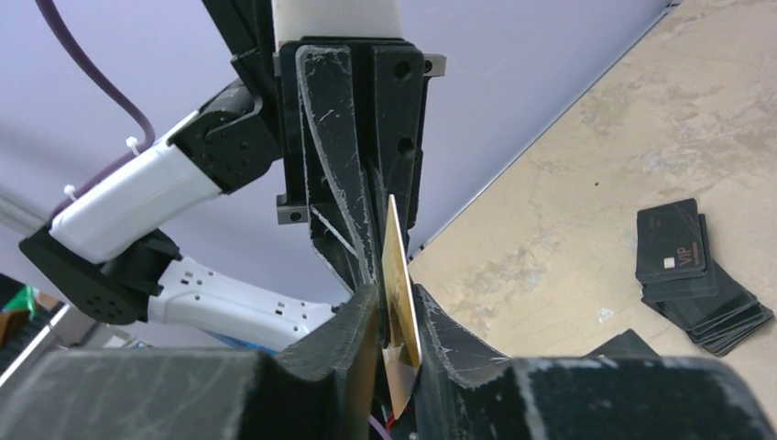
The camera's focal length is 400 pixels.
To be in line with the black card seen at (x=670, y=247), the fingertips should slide 271 mm to the right.
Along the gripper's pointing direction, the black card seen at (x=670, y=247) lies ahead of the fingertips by 166 mm.
